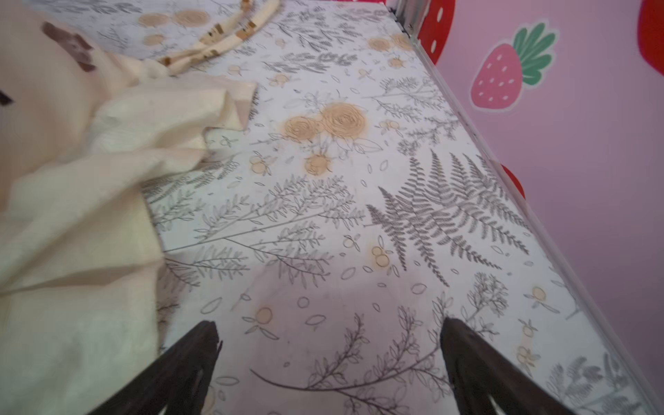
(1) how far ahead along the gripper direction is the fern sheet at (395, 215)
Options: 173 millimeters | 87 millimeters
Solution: 87 millimeters
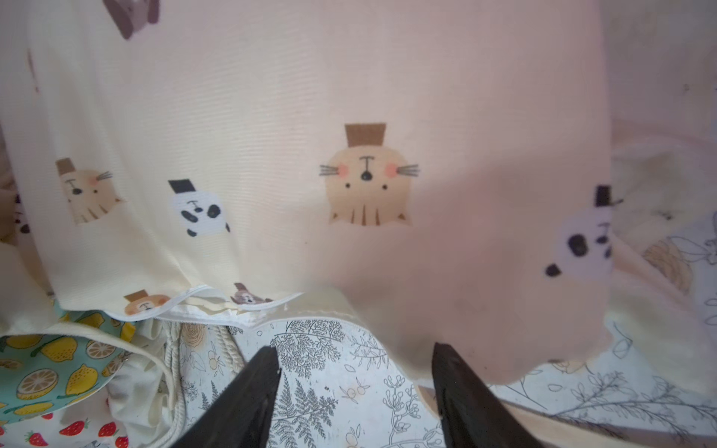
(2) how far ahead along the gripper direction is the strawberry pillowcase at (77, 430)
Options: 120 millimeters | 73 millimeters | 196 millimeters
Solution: 73 millimeters
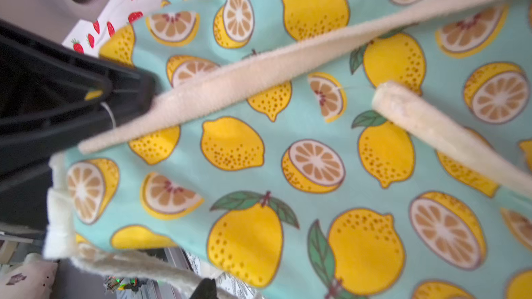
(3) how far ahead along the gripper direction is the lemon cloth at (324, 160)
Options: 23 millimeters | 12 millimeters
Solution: 12 millimeters
